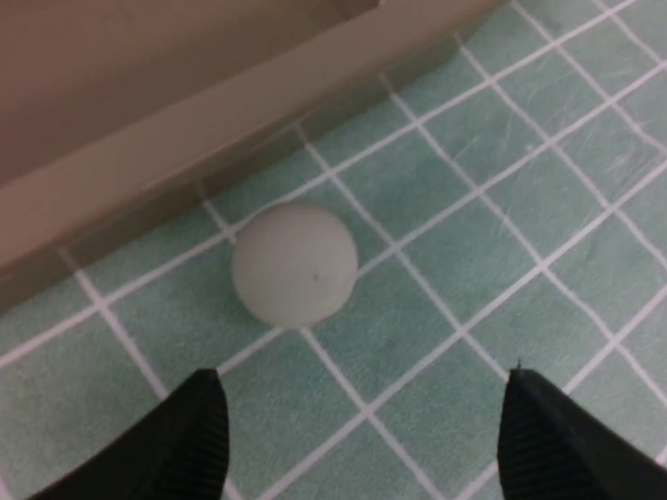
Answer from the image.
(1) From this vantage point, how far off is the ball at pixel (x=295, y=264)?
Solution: 18.0 cm.
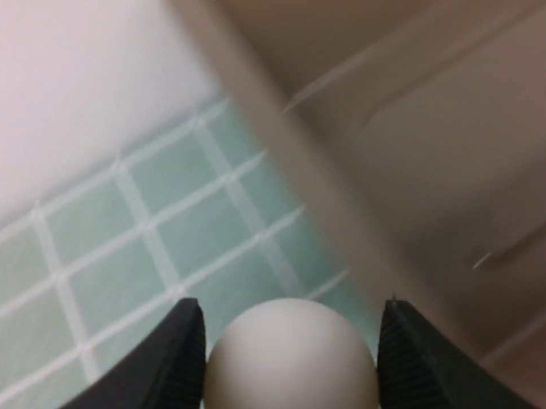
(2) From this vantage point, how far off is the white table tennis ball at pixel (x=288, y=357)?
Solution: 10.1 cm.
